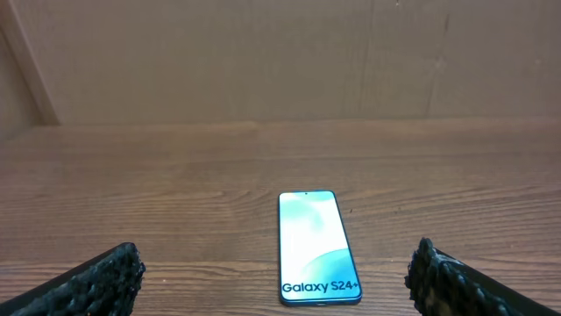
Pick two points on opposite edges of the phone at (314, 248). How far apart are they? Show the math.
Actual span ≈ 7.3 cm
Endpoints: (280, 249), (349, 247)
Apparent span = sqrt((349 - 280)^2 + (249 - 247)^2) = 69 px
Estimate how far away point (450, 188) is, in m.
0.395
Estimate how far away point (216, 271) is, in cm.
28.8
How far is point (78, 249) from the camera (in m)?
0.317
